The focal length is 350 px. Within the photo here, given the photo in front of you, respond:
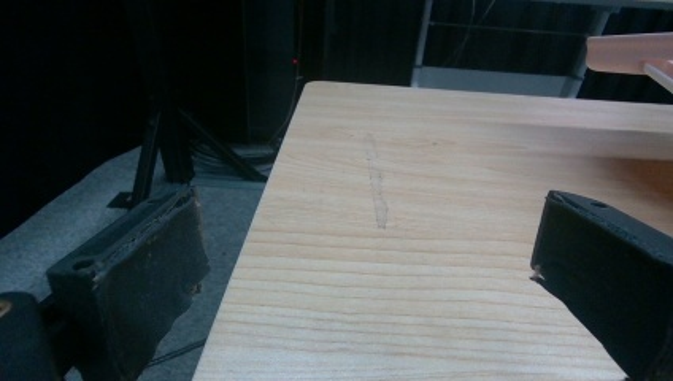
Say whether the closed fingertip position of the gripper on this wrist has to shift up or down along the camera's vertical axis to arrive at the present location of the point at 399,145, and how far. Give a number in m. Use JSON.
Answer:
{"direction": "up", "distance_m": 0.049}

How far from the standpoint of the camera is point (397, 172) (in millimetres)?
279

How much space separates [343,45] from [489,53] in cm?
50.7

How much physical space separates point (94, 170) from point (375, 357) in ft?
4.32

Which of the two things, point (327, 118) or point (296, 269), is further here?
point (327, 118)

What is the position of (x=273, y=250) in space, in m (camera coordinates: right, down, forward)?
(-0.037, 0.034, 0.200)

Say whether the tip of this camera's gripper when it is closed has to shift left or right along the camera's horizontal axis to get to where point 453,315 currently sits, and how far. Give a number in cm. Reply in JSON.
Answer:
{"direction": "right", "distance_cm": 4.8}

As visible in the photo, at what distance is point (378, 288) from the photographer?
181mm

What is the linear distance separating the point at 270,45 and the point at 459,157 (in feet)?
3.45

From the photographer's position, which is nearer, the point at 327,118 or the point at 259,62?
the point at 327,118

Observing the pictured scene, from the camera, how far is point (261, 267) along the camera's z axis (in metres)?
0.19

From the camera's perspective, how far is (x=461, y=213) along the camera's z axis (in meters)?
0.24

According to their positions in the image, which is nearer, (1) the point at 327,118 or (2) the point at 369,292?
(2) the point at 369,292

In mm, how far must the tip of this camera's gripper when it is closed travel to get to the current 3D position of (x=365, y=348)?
73

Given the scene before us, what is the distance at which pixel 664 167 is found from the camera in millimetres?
308

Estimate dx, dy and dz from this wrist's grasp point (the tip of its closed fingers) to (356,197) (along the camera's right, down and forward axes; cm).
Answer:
(0.4, -0.3, 13.4)

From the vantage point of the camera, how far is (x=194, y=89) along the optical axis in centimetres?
121.5

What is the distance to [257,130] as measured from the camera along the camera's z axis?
1364 millimetres

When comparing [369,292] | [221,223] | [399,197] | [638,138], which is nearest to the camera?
[369,292]

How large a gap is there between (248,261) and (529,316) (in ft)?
0.49

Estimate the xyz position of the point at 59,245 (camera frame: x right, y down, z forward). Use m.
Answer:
(-0.702, 0.138, 0.865)

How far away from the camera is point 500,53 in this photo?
3.884 feet

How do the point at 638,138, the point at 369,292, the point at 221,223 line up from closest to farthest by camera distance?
the point at 369,292 → the point at 638,138 → the point at 221,223

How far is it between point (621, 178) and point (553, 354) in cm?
21.4

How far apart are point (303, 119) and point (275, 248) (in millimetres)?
184

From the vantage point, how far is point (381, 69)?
1.24 metres

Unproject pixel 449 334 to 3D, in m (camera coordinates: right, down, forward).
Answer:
(0.053, 0.067, 0.160)
